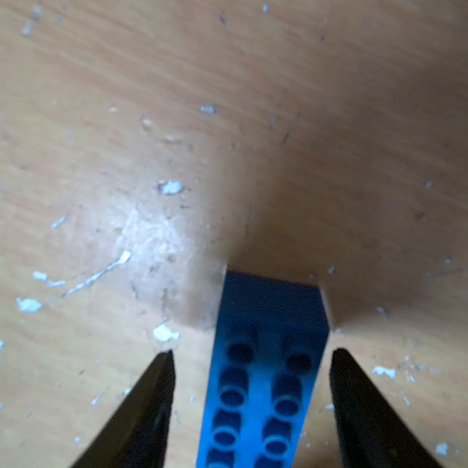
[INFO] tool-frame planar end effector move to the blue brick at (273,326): Right by 7 millimetres / up by 21 millimetres.
